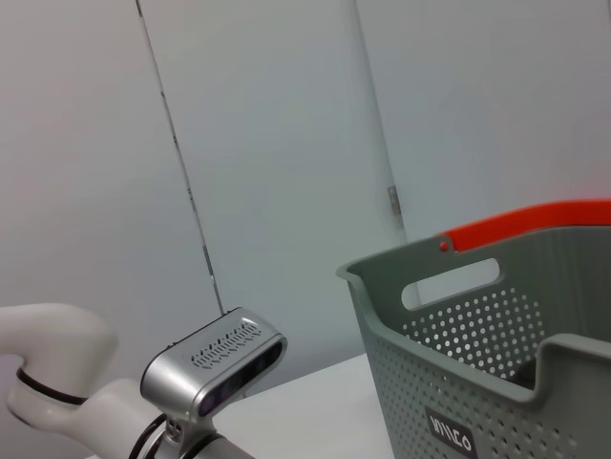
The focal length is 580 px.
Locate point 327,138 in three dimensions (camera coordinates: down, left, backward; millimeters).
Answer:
(-139, -25, -863)

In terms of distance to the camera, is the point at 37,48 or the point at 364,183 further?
the point at 364,183

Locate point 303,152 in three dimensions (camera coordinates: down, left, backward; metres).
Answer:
(-0.117, 0.012, -0.858)

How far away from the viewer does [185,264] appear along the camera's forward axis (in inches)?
33.09

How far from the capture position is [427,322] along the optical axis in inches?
22.10

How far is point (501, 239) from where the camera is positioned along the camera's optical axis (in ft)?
1.91

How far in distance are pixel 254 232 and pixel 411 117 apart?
11.03 inches

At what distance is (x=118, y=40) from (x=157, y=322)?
0.40 m

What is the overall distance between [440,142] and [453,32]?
137mm

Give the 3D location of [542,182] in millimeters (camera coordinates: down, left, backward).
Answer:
(-52, -245, -617)

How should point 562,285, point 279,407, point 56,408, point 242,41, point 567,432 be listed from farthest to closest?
point 242,41, point 279,407, point 562,285, point 56,408, point 567,432

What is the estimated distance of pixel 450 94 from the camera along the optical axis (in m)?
0.72

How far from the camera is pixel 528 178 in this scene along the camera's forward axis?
63.5 centimetres

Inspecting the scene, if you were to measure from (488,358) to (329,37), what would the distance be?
0.51 m

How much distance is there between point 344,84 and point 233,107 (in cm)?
16.7

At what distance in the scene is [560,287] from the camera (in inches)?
22.87

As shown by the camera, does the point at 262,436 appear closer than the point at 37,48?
Yes

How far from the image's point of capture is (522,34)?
59.5cm

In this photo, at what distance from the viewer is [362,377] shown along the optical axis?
77.1 cm

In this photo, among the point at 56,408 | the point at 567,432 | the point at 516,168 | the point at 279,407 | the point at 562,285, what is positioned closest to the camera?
the point at 567,432

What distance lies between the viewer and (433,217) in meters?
0.81

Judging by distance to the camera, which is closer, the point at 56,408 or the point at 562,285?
the point at 56,408

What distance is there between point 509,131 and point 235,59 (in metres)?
0.40
